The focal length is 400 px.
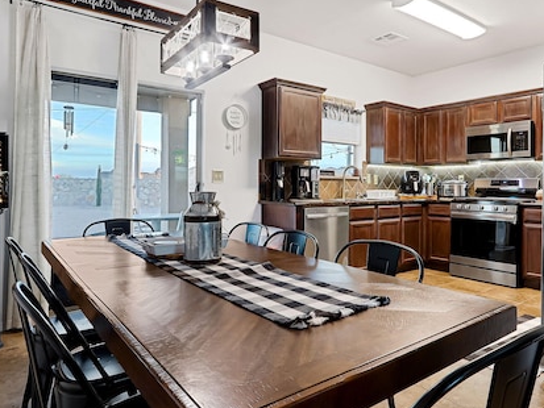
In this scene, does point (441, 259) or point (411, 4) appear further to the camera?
point (441, 259)

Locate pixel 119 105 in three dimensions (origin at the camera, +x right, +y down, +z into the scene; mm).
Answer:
(-1318, -854, 3568)

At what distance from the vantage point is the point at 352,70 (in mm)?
5373

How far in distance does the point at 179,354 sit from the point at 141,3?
12.3 ft

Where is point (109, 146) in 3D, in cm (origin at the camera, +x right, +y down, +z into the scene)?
(-149, -53, 382)

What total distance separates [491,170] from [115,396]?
5314 mm

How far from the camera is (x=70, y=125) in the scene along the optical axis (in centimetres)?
376

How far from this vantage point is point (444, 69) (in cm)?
570

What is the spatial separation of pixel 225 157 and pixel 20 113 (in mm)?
1839

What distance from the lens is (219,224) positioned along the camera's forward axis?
1848mm

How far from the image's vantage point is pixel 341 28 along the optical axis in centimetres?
435

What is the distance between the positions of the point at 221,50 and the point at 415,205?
3.87 meters

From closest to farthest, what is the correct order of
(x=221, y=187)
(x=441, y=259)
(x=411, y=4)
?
(x=411, y=4)
(x=221, y=187)
(x=441, y=259)

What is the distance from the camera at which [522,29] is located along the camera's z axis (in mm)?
4238

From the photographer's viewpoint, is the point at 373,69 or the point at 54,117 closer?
the point at 54,117

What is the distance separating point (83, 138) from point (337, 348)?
3.57 m

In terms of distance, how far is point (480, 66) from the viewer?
5.29 m

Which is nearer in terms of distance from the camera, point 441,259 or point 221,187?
point 221,187

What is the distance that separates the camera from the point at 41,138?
3.23 meters

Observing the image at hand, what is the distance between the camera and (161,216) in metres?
4.09

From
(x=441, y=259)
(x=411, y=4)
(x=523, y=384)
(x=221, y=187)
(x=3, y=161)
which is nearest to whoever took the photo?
(x=523, y=384)

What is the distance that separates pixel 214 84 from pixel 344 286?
327 cm

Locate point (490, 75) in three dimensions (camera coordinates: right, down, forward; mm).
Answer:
(2924, -1714, 5183)
